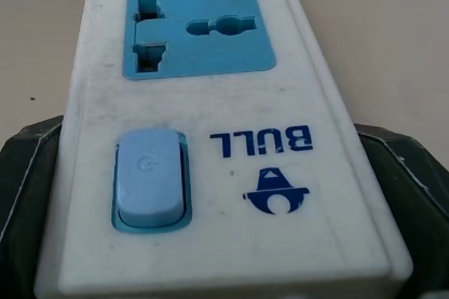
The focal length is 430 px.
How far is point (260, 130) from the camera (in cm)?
7.3
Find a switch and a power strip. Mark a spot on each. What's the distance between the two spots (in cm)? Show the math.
Switch: at (149, 178), depth ~ 6.6 cm
Power strip: at (217, 191), depth ~ 6.7 cm
Difference in the image plane ~ 1.1 cm
Depth difference = 6.7 - 6.6 = 0.1 cm
Straight-line distance = sqrt(difference in the image plane**2 + depth difference**2) = sqrt(1.1**2 + 0.1**2) = 1.1 cm
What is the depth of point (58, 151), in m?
0.076
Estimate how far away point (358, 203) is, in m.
0.065
